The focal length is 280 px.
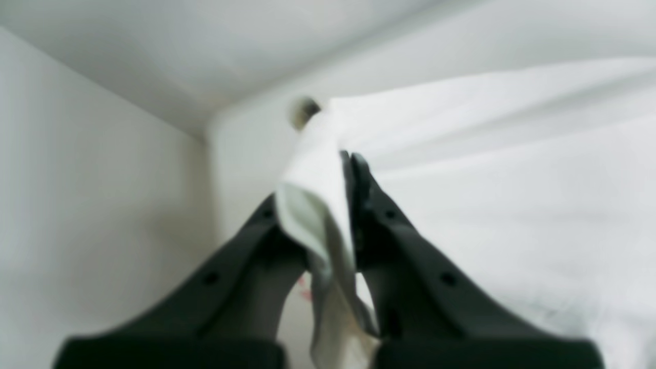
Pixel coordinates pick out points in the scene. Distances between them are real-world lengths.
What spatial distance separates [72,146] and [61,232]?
0.450ft

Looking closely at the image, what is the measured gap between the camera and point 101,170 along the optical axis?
476 millimetres

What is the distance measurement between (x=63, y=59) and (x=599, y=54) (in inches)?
30.64

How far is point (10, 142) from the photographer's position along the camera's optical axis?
0.37 m

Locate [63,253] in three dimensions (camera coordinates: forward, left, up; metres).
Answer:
(0.404, 0.398, -0.098)

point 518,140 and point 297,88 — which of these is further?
point 297,88

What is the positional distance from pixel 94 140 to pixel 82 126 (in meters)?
0.03

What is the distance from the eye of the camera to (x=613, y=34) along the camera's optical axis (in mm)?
356

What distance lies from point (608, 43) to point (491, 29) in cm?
14.5

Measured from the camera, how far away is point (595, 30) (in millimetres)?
365

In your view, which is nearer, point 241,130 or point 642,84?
point 642,84

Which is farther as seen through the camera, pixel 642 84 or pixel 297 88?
pixel 297 88

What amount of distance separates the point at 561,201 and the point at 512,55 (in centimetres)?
23.0

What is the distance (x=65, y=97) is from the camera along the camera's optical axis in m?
0.44

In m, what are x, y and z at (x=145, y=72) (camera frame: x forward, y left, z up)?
(0.487, 0.331, 0.203)

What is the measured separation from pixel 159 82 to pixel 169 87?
1.8cm

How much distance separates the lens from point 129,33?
1.396 ft

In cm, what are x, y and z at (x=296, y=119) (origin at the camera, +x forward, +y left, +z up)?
(52.4, 6.9, 12.8)

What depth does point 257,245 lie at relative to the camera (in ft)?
0.24

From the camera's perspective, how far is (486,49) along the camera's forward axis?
0.42 meters

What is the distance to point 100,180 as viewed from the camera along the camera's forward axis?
471 millimetres
